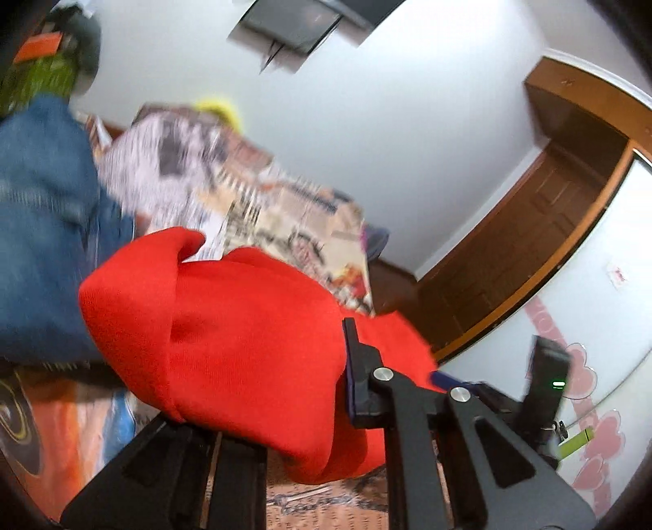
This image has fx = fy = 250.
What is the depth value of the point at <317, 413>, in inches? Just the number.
2.6
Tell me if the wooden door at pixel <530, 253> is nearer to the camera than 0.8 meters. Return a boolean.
false
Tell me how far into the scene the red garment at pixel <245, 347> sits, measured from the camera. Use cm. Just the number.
7.0
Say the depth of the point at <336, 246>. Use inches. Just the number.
27.5
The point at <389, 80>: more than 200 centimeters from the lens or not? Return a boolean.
false
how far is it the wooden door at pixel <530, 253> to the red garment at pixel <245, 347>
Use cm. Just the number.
208.3
